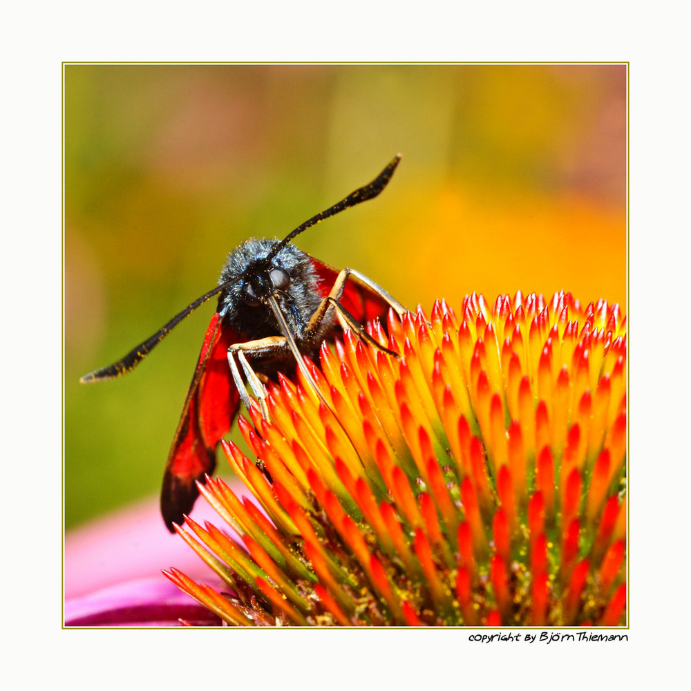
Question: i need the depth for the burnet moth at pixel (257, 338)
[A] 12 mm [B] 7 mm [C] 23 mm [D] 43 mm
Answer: D

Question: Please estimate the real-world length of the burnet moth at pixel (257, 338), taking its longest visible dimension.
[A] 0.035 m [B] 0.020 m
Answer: B

